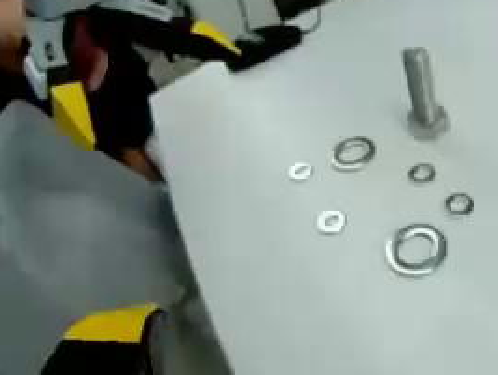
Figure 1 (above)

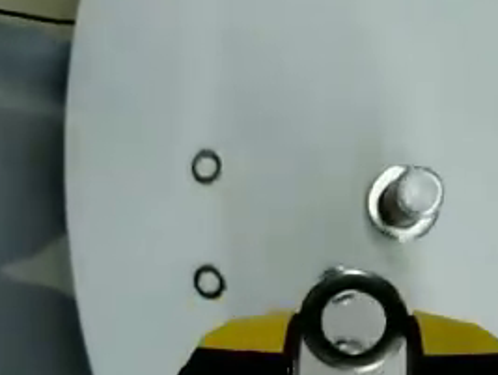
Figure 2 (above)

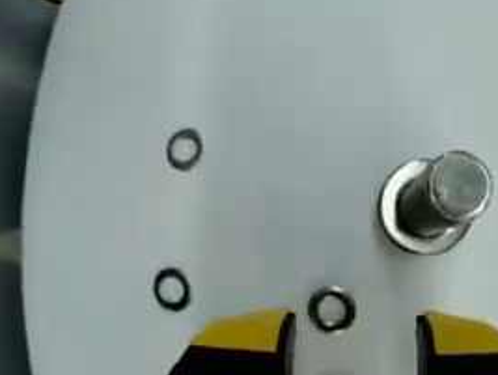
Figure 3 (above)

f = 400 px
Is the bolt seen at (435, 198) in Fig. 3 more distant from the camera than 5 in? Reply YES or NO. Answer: NO
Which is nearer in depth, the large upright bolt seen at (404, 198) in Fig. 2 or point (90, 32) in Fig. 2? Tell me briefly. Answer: Going with the large upright bolt seen at (404, 198) in Fig. 2.
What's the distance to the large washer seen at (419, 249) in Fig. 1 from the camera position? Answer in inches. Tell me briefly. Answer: Roughly 8.3 in.
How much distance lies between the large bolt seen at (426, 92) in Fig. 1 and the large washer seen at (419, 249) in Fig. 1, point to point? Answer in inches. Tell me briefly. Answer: ~4.4 in
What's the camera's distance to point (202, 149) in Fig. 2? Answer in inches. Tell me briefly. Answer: Somewhere near 8.8 in.
